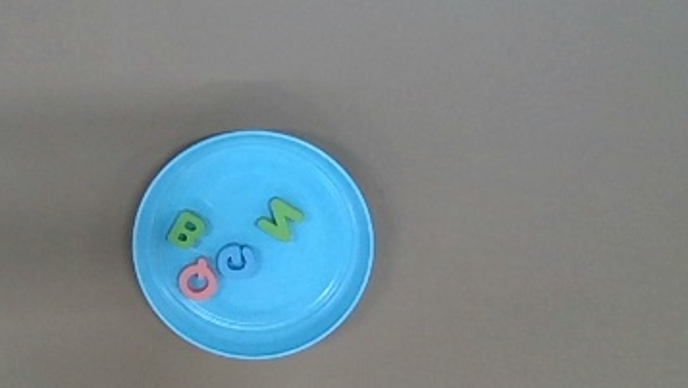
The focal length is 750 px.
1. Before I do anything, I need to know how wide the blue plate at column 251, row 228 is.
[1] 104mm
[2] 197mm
[2]
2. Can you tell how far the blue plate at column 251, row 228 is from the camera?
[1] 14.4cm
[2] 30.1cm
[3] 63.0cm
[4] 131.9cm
[3]
